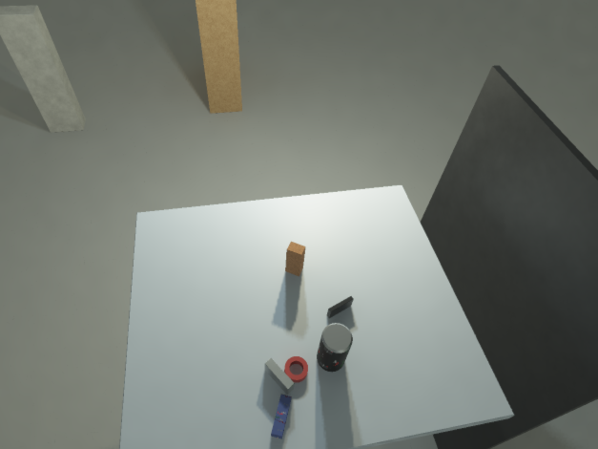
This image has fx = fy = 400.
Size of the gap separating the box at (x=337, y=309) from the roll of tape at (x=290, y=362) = 12.7 cm
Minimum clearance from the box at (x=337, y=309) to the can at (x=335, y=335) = 6.6 cm
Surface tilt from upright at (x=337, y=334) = 90 deg
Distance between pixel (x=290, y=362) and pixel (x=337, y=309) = 17.2 cm
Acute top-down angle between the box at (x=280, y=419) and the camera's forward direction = 9 deg
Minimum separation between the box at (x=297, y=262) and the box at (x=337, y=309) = 13.0 cm
